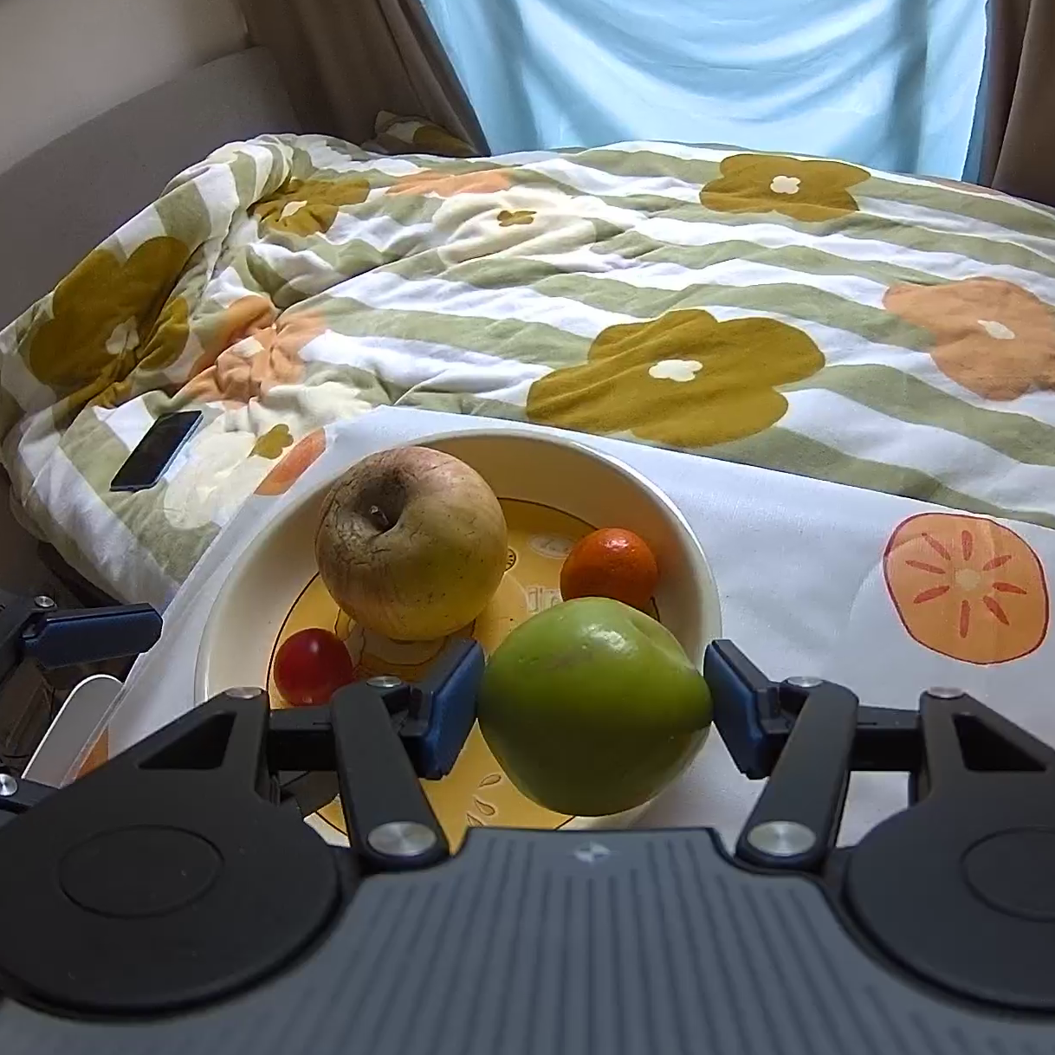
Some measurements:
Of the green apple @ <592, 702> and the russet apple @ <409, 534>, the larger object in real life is the russet apple.
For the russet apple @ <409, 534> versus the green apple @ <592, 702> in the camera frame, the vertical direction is up.
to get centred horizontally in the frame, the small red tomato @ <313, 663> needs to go right.
